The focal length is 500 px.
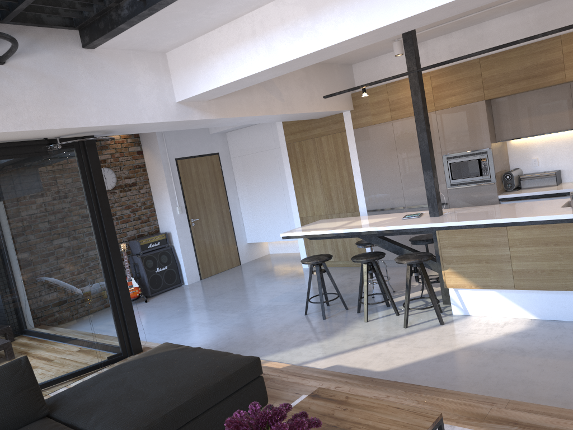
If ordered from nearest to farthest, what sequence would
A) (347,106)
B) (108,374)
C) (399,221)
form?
1. (108,374)
2. (399,221)
3. (347,106)

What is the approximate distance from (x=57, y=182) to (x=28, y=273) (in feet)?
2.67

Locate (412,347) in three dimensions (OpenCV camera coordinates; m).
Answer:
(1.05, 1.04, 4.13)

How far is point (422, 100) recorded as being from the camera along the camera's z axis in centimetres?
476

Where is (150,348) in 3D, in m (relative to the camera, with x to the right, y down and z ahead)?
(-1.30, 1.20, 4.74)

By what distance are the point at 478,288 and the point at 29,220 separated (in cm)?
394

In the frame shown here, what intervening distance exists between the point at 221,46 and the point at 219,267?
5399 millimetres

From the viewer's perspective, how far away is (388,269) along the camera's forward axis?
6.93 metres

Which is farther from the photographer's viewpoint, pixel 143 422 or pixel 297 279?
pixel 297 279

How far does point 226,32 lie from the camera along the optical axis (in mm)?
3991

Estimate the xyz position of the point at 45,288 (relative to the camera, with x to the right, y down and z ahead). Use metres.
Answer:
(-2.07, 0.57, 4.27)

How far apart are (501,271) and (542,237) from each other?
0.45 meters

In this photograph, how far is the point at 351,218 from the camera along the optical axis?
6.00 meters

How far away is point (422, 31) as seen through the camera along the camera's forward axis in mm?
5550

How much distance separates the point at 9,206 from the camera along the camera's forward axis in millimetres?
4121

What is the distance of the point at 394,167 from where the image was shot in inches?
261

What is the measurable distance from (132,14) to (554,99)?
4496 mm

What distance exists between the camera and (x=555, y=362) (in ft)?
11.3

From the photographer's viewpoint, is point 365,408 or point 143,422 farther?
point 143,422

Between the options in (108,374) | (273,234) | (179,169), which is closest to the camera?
(108,374)

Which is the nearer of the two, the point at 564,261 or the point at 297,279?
the point at 564,261

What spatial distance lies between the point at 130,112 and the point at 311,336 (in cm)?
265

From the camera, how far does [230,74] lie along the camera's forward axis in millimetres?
4061
